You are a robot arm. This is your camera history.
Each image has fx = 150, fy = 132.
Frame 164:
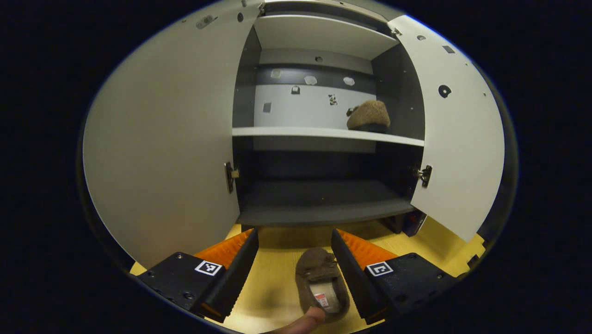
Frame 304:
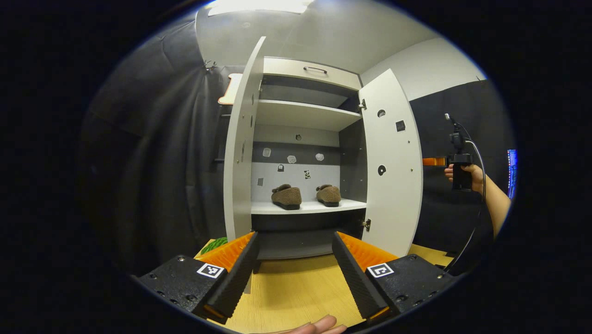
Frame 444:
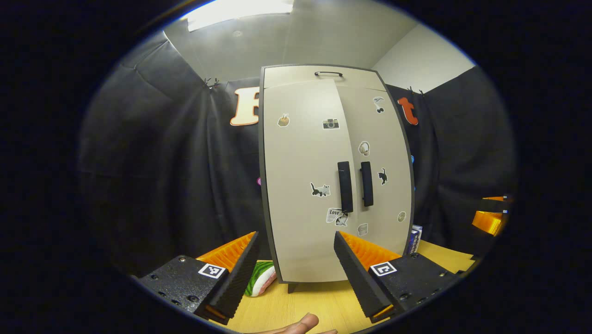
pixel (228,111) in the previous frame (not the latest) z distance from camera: 74.4 centimeters
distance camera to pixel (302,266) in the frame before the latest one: 52.3 centimeters
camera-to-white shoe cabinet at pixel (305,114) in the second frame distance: 61.1 centimeters
